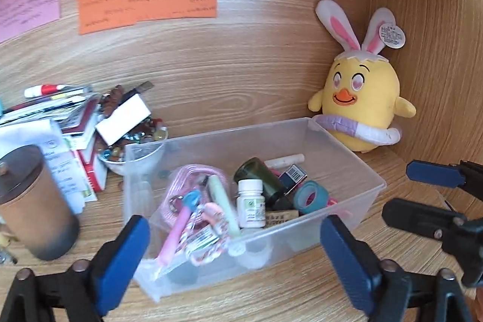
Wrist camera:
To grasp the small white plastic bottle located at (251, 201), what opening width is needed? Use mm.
To grasp the small white plastic bottle located at (251, 201), the gripper must open about 29 millimetres.
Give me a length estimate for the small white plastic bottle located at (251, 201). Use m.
Judging from the image, the small white plastic bottle located at (251, 201) is about 0.050 metres long.
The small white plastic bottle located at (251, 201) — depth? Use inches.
Measured from the camera, the small white plastic bottle located at (251, 201) is 9.0 inches away.
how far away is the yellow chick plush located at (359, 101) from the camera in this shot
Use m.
The yellow chick plush located at (359, 101) has a depth from the camera of 0.317 metres.
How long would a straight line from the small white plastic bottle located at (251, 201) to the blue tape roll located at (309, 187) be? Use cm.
Between the small white plastic bottle located at (251, 201) and the blue tape roll located at (309, 187), the distance is 7.3 centimetres.
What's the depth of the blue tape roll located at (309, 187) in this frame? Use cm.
The blue tape roll located at (309, 187) lies at roughly 25.1 centimetres from the camera.
